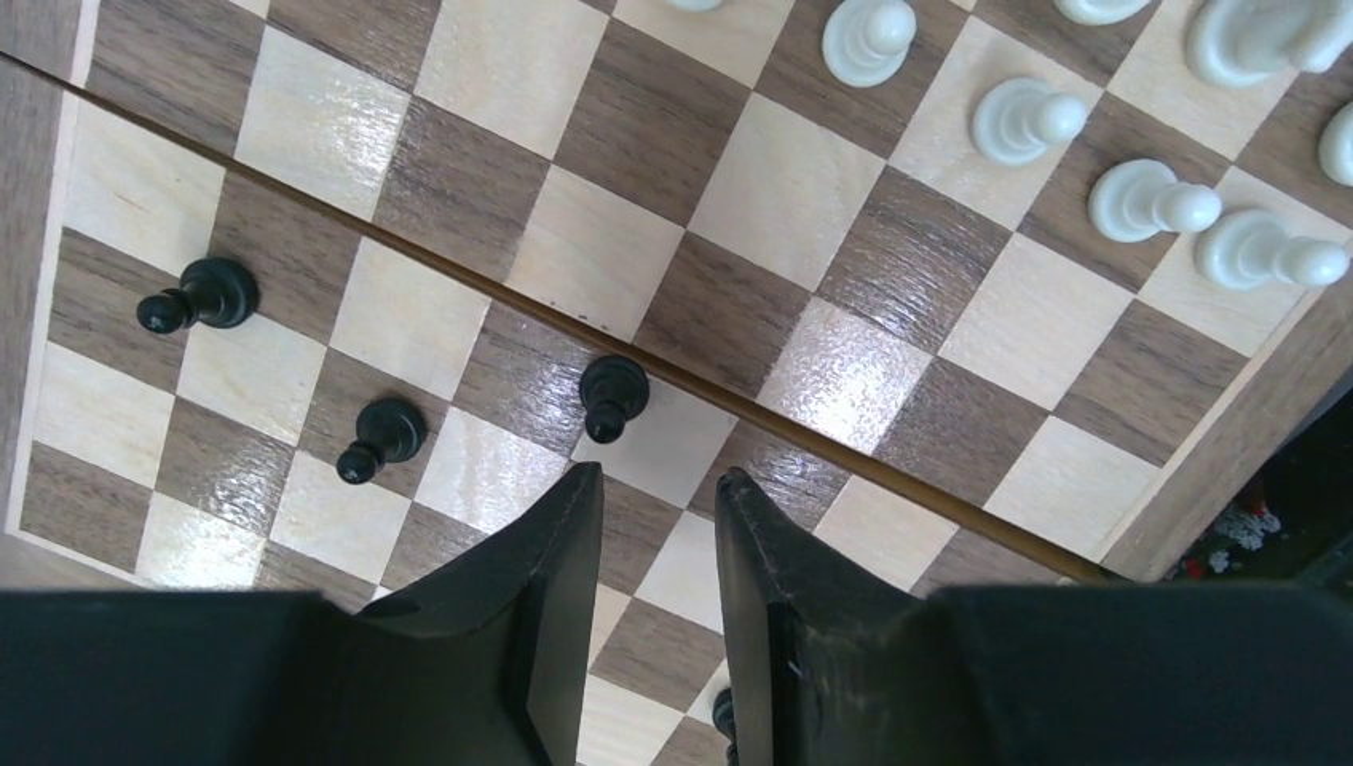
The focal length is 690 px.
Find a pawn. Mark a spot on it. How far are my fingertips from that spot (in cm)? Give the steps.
Where the fingertips would meet: pixel (654, 475), depth ≈ 14.9 cm
Pawn: pixel (1143, 203), depth ≈ 12.9 cm
Forward = object depth − fingertip depth = 12.9 − 14.9 = -2.0 cm
Right of the fingertips ≈ 9.3 cm
Down from the fingertips ≈ -5.4 cm
Distance = √(forward² + right² + down²) = √((-2.0)² + 9.3² + (-5.4)²) = 10.9 cm
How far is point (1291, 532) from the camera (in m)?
0.155
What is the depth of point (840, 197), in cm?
14.1
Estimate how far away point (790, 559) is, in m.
0.089
